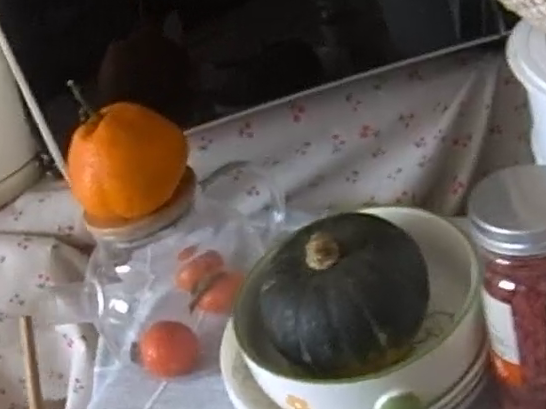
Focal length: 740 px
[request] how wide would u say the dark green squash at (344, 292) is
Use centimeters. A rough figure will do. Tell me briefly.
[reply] I'd put it at 10 cm.
